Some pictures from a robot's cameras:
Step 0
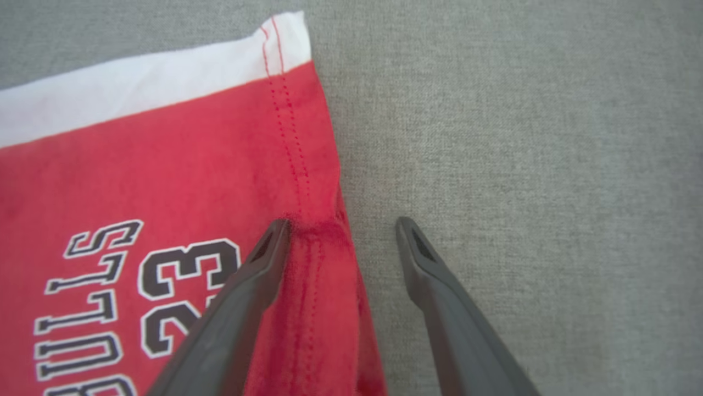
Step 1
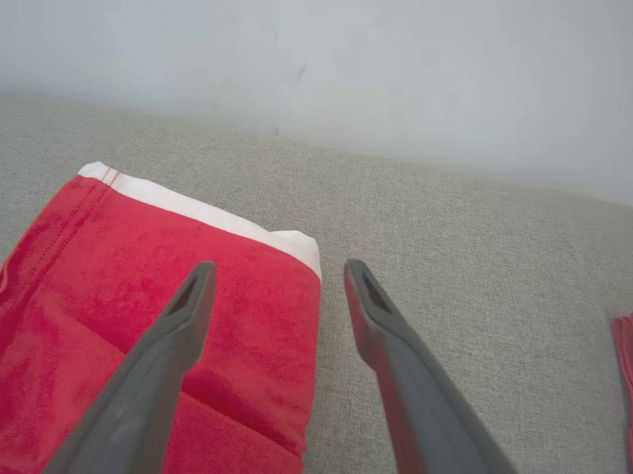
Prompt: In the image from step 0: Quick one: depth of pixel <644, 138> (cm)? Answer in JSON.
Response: {"value_cm": 10.2}

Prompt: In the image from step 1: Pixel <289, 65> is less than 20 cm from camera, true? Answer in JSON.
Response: {"value": false}

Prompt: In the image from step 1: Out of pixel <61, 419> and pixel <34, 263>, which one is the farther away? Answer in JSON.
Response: {"value": "pixel <34, 263>"}

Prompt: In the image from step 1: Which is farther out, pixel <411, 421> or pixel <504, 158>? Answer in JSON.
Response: {"value": "pixel <504, 158>"}

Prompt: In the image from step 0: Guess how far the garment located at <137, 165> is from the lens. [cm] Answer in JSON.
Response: {"value_cm": 10.8}

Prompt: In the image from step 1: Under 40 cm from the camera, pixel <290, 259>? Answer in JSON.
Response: {"value": true}

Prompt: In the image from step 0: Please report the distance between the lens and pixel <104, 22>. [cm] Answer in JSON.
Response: {"value_cm": 12.5}

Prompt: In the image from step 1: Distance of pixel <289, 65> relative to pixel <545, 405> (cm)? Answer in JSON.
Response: {"value_cm": 41.8}

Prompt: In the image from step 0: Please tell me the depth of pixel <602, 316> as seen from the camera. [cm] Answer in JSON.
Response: {"value_cm": 9.1}

